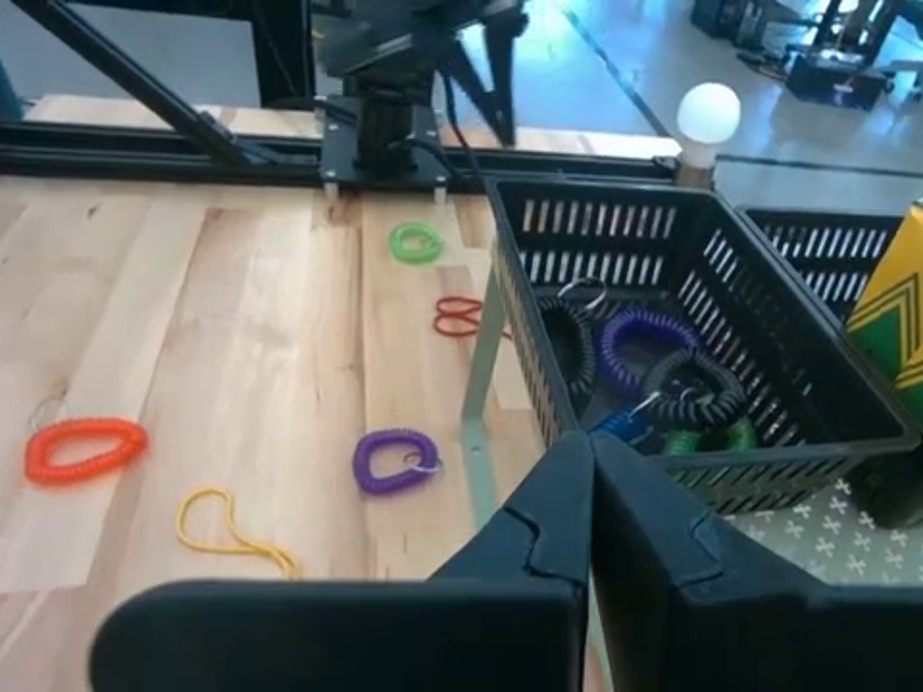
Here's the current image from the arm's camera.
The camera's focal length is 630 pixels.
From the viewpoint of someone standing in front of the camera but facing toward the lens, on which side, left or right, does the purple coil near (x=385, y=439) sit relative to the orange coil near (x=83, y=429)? left
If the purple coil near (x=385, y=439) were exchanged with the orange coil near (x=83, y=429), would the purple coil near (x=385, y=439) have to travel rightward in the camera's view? no
